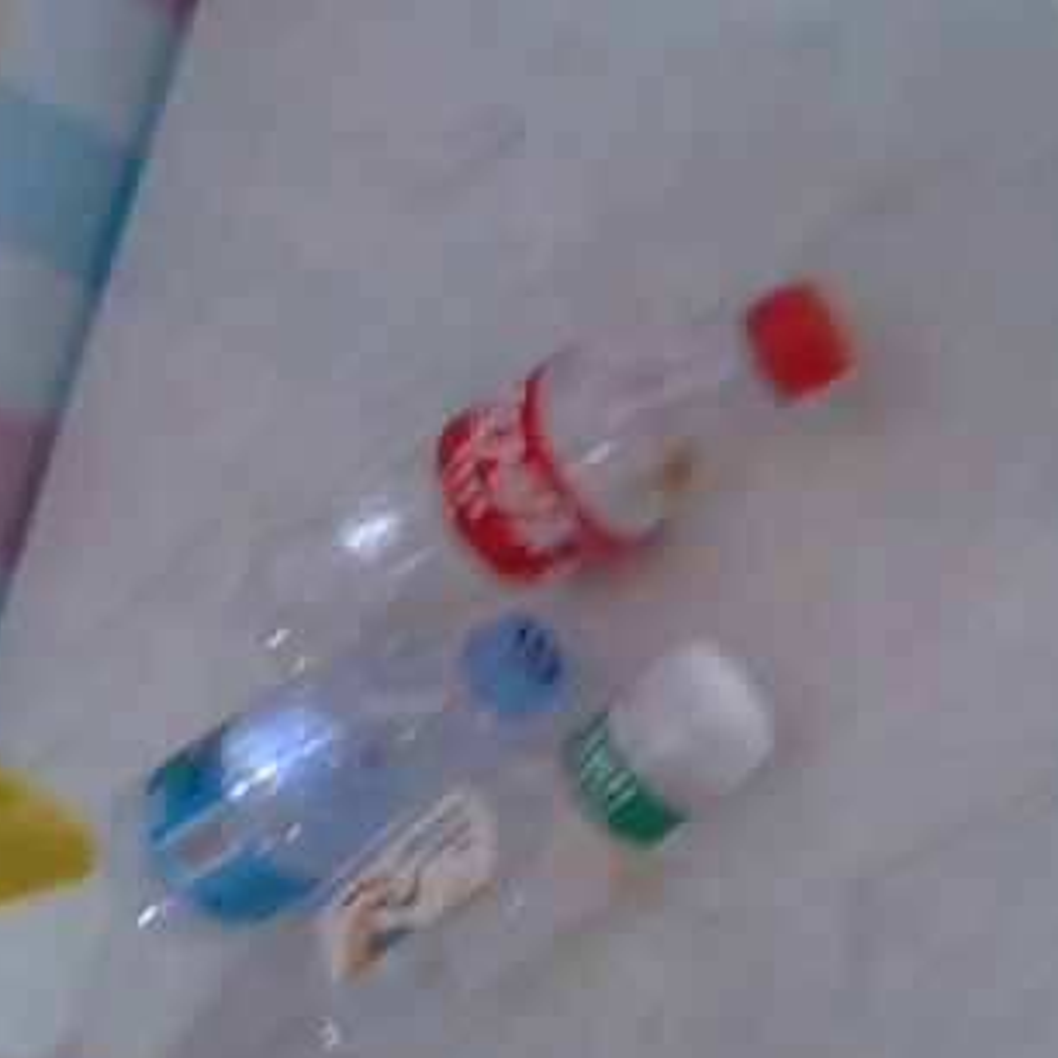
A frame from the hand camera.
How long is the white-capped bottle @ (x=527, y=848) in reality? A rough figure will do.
16 centimetres
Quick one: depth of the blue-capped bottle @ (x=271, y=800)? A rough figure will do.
47 centimetres
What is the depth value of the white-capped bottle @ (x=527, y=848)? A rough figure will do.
41 centimetres
